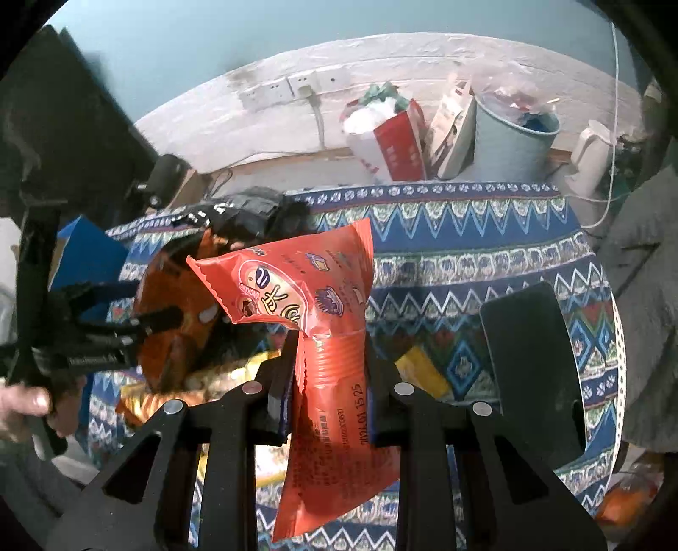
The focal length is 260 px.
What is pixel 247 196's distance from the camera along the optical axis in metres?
0.229

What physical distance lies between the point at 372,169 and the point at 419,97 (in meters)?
0.279

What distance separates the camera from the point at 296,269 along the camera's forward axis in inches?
3.99

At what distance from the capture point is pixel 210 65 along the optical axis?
0.534 meters

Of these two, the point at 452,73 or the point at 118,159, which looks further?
the point at 118,159

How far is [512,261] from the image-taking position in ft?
0.626

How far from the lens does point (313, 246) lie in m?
0.113

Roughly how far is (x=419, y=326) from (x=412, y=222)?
9.1 cm

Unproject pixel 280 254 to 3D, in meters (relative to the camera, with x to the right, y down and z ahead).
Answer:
(-0.019, -0.008, 0.106)

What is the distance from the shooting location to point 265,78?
59.1 centimetres

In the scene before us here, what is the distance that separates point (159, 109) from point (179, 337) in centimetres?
94.2

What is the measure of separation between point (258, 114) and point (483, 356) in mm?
868

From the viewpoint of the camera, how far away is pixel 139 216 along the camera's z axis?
83.5cm

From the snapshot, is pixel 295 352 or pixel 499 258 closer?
pixel 295 352

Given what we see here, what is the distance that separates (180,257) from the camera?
0.597 ft

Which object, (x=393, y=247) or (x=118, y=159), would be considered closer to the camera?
(x=393, y=247)

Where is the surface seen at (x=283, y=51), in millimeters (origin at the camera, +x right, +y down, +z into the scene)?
(-120, -603, 510)

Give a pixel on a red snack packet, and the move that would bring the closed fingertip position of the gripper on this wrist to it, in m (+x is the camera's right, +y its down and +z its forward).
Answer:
(335, 382), offset (0.001, 0.001, -0.045)
